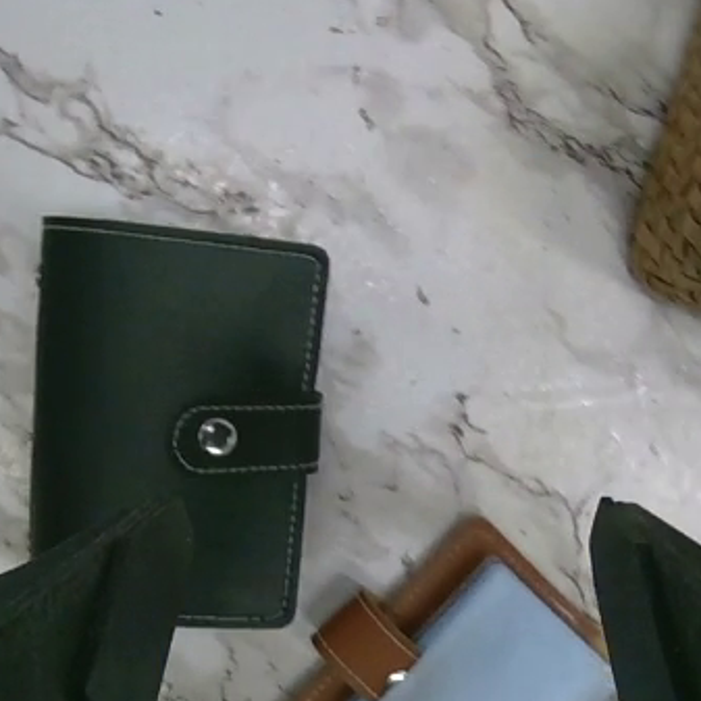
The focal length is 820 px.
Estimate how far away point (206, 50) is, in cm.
23.0
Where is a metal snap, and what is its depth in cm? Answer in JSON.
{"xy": [217, 437], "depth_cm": 21.0}
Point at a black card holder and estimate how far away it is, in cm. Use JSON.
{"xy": [179, 335], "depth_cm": 20.9}
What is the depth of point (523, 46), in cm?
24.4
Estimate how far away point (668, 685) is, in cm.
10.7
